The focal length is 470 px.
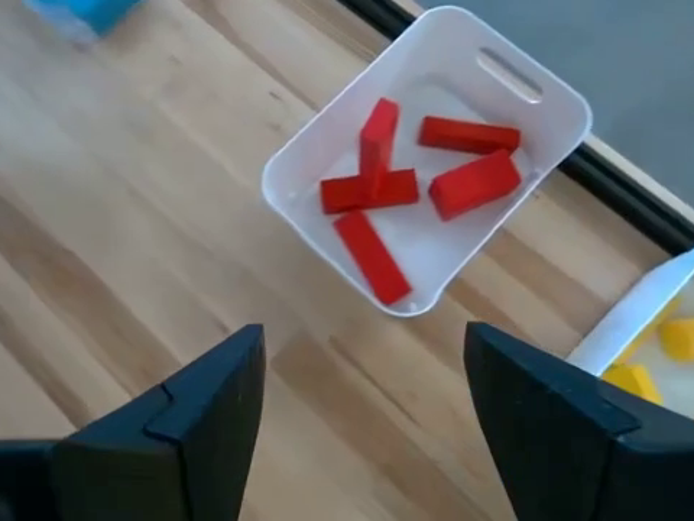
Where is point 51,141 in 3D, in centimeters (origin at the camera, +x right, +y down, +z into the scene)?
(-25.7, -10.4, 39.4)

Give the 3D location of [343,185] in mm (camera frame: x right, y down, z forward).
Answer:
(-3, -58, 368)

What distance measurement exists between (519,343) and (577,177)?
0.344 metres

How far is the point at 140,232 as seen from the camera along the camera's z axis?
0.377 m

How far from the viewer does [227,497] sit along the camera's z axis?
0.255 feet

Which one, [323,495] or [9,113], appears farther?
[9,113]

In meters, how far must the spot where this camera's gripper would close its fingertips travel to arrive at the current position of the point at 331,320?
0.256

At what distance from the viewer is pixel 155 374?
35.1 cm

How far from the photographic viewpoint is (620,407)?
0.223 feet

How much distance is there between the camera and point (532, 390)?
0.259 ft

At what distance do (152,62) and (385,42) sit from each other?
0.210 metres

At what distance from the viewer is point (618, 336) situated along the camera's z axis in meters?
0.308

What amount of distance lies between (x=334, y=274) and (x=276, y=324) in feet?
0.197

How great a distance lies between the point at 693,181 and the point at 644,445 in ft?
5.124

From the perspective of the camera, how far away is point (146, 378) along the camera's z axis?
0.350 m

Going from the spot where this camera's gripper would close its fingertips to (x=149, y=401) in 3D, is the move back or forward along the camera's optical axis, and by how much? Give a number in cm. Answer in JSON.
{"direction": "back", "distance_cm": 4.2}

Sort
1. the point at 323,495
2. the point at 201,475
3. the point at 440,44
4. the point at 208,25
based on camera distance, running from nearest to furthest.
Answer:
the point at 201,475
the point at 323,495
the point at 440,44
the point at 208,25

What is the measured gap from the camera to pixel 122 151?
393 millimetres

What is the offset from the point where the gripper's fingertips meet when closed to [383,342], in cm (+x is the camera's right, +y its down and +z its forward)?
(2.2, 4.4, 25.2)

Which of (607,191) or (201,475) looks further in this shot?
(607,191)

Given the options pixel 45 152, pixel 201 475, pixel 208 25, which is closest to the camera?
pixel 201 475

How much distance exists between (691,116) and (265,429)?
1512mm

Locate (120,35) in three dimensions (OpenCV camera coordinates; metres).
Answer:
(-0.208, -0.207, 0.420)

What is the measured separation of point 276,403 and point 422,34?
0.292 metres

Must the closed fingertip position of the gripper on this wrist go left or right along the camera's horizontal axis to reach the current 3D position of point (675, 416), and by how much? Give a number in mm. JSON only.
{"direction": "right", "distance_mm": 40}

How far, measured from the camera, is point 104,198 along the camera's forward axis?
15.06 inches

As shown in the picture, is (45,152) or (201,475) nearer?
(201,475)
